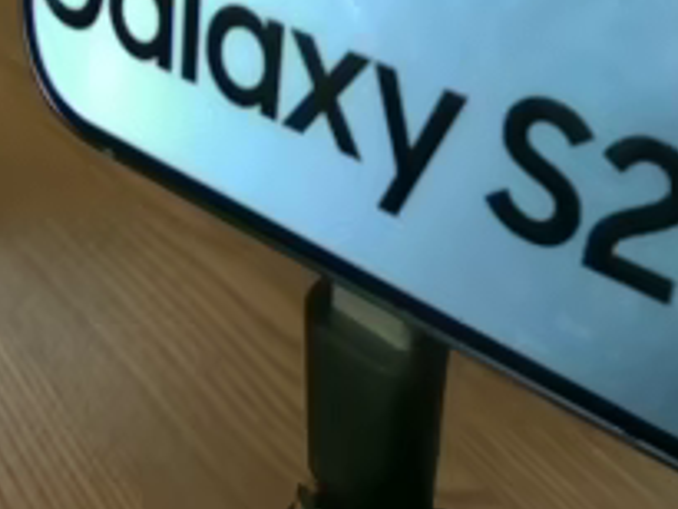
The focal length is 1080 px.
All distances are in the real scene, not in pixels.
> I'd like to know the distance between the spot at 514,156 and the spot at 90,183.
56.3 cm
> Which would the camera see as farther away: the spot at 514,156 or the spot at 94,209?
the spot at 94,209
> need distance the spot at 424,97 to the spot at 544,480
36.8 cm
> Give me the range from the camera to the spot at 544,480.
41.3 cm
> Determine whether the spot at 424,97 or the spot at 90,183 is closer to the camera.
the spot at 424,97
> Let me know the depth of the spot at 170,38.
7.9 cm
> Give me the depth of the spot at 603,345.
6.2 cm
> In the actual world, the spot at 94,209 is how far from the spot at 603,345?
55.6 cm
